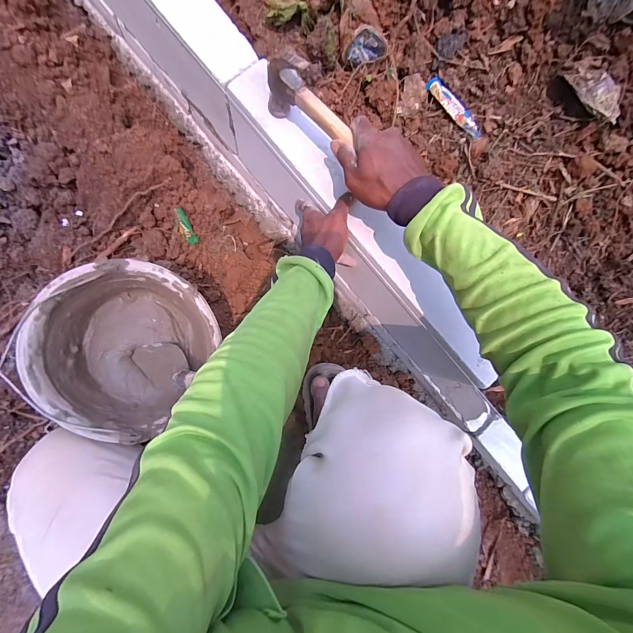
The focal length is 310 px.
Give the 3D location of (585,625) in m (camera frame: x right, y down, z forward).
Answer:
(0.138, 0.158, 0.159)

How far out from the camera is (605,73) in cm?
51.2

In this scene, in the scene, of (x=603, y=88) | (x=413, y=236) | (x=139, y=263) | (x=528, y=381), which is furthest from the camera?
(x=603, y=88)

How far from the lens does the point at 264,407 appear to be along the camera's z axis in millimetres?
271

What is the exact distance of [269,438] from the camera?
26.1 cm

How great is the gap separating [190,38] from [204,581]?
635 millimetres

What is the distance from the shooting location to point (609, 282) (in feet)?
1.824

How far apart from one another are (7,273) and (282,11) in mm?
714

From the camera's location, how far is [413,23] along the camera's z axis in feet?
1.848

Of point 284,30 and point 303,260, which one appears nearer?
point 303,260

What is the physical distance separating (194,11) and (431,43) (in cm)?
41.0

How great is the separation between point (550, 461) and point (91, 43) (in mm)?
1092

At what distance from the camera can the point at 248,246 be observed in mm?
677

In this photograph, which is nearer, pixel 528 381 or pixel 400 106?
pixel 528 381

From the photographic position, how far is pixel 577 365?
0.261m

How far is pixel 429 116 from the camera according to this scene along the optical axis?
1.949 feet

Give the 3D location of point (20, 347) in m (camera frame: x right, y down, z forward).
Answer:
(-0.395, 0.042, 0.414)

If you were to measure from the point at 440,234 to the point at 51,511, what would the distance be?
623 millimetres

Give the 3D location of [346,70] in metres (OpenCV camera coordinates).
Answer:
(0.055, -0.445, 0.563)

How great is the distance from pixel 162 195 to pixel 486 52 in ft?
2.135

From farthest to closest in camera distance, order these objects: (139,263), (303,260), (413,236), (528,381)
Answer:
(139,263), (303,260), (413,236), (528,381)

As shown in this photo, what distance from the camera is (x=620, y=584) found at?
0.178 meters

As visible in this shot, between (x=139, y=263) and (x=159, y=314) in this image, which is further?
(x=159, y=314)
